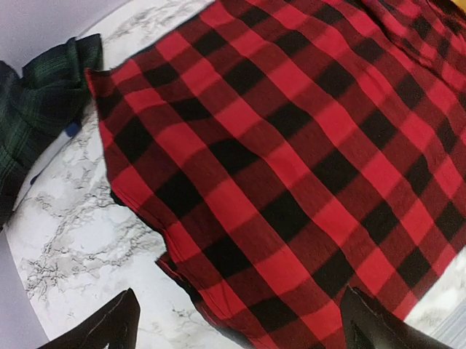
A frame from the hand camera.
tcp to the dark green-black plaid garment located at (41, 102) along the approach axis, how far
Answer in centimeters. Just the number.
19.0

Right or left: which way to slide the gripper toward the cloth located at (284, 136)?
right

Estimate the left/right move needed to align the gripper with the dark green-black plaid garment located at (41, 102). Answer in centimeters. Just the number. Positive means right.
-25.3

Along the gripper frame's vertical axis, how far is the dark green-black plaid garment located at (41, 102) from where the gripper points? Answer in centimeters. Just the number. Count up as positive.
8.0

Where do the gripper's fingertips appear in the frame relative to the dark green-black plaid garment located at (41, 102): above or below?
below

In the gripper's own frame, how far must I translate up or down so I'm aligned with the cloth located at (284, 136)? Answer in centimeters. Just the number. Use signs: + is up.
2.1

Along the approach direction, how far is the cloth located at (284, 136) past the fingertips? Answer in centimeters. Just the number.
19.3

